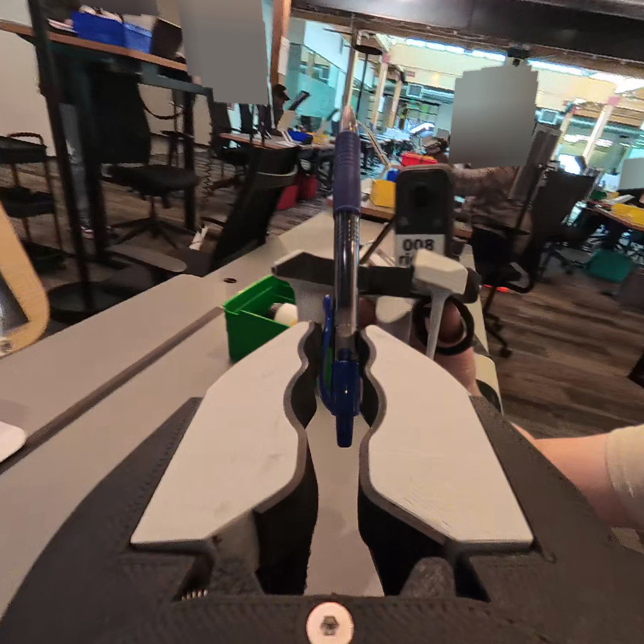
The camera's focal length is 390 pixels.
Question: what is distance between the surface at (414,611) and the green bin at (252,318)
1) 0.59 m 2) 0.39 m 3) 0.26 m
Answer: 1)

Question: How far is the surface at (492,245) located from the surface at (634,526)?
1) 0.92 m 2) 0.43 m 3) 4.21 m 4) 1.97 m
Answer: 4)

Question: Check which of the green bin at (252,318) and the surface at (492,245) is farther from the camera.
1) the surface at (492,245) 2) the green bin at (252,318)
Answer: 1)

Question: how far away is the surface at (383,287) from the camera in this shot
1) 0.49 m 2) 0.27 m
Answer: 2)

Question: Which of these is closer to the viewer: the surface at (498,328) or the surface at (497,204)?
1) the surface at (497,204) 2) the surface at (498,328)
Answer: 1)

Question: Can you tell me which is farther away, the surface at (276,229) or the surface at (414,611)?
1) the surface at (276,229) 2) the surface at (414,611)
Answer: 1)

